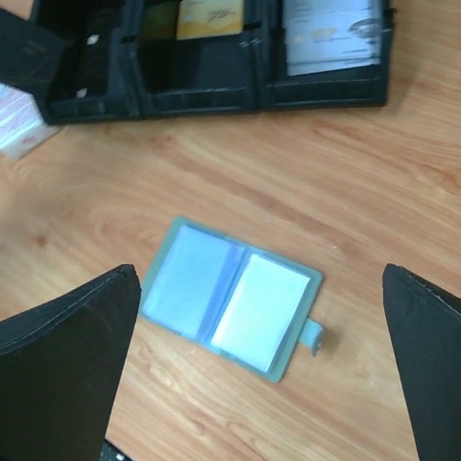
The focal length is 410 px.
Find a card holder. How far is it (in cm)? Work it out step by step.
Position in the image: (229, 293)
Endpoints: (154, 259), (320, 338)
Apparent span = sqrt((320 - 154)^2 + (338 - 259)^2) = 184 px
True span ≈ 17.5 cm
Depth = focal length * true span / apparent span = 410 * 17.5 / 184 = 39.0 cm
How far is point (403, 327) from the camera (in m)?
0.125
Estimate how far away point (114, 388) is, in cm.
12.8
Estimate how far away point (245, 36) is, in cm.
36.6
